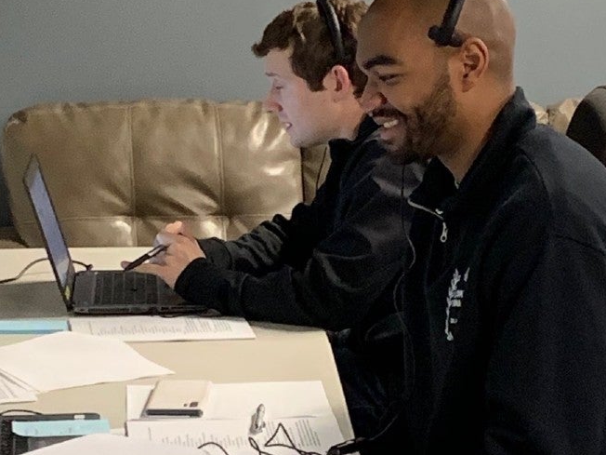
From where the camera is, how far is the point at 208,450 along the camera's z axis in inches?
58.9

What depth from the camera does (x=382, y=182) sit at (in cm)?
197

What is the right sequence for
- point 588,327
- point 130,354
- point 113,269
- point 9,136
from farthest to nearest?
point 9,136
point 113,269
point 130,354
point 588,327

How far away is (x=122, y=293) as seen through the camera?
2.12 meters

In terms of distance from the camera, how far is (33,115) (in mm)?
3142

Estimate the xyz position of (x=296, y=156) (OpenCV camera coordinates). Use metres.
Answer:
(-0.02, -0.20, 3.22)

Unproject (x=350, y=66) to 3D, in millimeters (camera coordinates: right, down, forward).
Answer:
(90, -302, 2186)

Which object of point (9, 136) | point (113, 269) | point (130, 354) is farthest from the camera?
point (9, 136)

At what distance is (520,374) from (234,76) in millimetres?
2109

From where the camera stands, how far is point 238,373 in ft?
5.80

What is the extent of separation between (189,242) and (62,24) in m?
1.34

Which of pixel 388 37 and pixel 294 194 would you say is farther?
pixel 294 194

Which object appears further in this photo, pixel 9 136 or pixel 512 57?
pixel 9 136

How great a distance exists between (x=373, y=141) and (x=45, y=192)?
674 millimetres

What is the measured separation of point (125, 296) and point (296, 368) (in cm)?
45

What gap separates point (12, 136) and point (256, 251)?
103 centimetres

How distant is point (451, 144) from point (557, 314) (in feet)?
1.01

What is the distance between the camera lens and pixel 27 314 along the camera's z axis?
2.03 meters

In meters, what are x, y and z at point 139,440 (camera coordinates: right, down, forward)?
(-0.21, 0.28, 1.51)

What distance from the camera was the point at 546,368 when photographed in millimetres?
1378

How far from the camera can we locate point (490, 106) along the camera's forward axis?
5.09 ft

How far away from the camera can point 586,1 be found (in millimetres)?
3416
